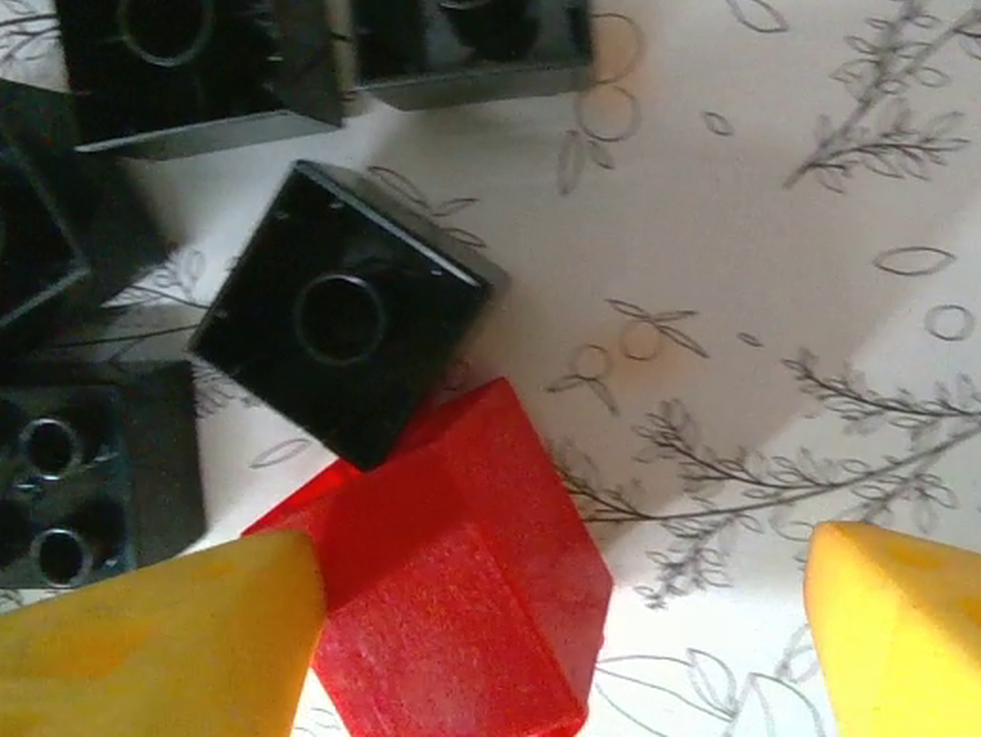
Query: Compute the distance from the fingertips to the small red plastic brick at column 468, row 584. Answer in meters. Reply in plain English.
Result: The distance from the fingertips to the small red plastic brick at column 468, row 584 is 0.012m.
